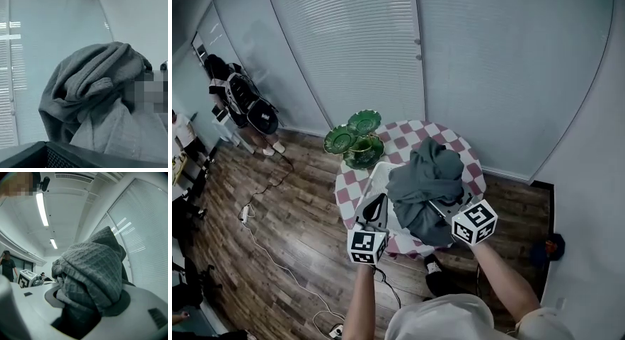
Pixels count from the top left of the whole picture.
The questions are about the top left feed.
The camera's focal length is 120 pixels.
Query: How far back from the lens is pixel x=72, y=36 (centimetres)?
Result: Its depth is about 114.7 centimetres.
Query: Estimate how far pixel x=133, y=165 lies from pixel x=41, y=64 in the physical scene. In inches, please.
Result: Around 39.5 inches, point to point.
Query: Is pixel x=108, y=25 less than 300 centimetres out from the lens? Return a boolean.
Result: True
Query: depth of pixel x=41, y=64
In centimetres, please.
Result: Depth: 97.1 centimetres.
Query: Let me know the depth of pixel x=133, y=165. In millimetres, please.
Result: Roughly 71 millimetres.
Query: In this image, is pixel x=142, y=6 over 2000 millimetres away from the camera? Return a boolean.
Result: False
